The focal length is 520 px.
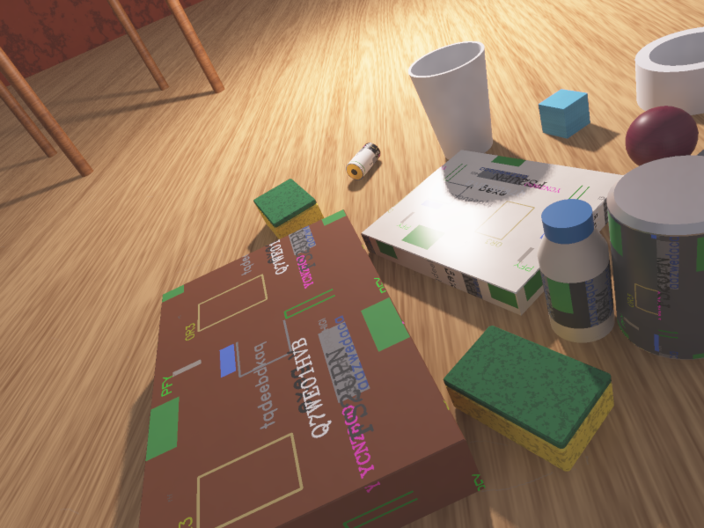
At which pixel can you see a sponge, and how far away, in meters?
[288, 209], 0.604 meters

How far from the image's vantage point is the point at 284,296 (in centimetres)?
44.6

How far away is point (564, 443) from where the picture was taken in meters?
0.287

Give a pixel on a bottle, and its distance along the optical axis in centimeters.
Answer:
[575, 272], 32.9 centimeters

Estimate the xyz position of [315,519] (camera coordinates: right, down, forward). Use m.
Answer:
(-0.020, 0.142, 0.289)

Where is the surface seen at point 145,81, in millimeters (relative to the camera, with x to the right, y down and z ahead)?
(-721, -638, 1814)

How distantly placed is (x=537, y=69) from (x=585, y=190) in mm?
358

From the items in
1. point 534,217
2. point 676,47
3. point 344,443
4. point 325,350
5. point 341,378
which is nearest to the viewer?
point 344,443

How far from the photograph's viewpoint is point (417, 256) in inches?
18.59

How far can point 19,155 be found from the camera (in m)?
1.622

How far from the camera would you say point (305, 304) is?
0.427 metres

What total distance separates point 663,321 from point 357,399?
0.633 ft

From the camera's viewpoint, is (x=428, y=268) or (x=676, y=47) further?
(x=676, y=47)

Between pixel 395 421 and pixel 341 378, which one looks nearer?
pixel 395 421

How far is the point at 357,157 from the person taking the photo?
2.202 ft

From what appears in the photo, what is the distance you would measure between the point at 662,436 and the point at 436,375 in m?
0.148

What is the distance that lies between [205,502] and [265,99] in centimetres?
94.5

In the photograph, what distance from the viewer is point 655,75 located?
0.524m

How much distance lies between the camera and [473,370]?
0.345m

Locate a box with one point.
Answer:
[484,223]

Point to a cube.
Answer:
[564,113]
